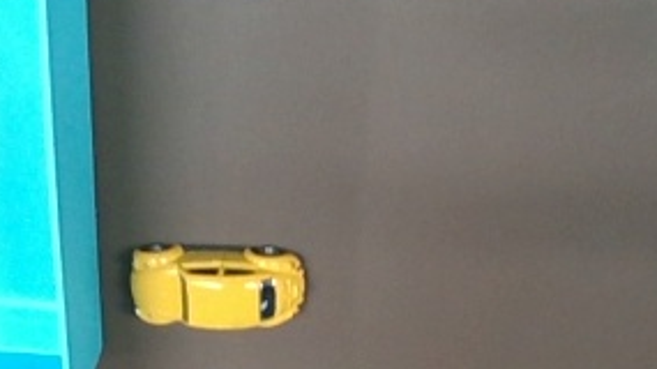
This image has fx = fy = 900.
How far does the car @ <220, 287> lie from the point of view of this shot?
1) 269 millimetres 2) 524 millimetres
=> 2) 524 millimetres
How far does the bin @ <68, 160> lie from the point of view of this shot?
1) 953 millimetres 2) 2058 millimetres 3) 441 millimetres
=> 3) 441 millimetres
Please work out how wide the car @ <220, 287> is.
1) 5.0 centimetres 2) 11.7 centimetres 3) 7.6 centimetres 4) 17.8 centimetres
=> 1) 5.0 centimetres
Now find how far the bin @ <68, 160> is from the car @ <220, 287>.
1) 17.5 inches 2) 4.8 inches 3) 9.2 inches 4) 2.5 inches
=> 2) 4.8 inches
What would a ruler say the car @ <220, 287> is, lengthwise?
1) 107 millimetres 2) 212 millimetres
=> 1) 107 millimetres
